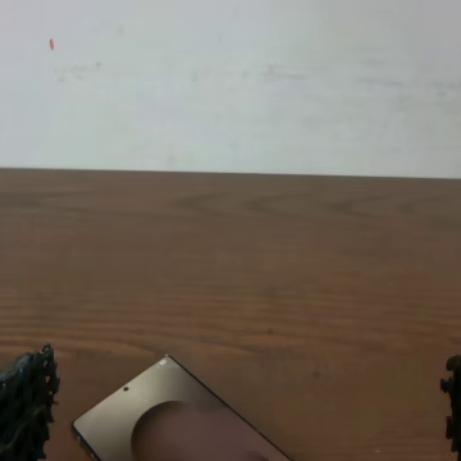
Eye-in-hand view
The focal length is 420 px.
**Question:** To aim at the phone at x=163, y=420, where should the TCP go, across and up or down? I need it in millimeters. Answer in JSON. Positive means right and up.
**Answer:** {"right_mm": -60, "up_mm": -144}

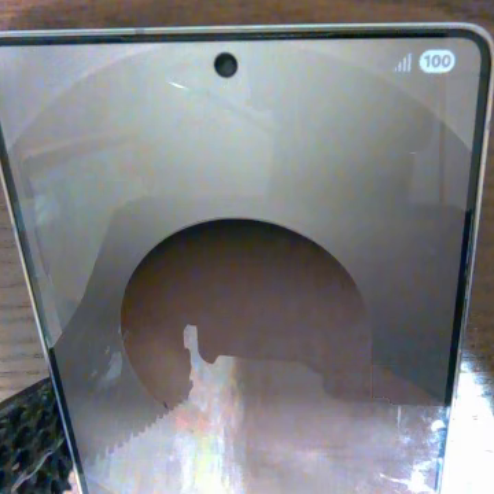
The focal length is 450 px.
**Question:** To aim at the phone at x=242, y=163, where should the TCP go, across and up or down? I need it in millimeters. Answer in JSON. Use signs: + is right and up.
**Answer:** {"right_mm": -11, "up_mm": 51}

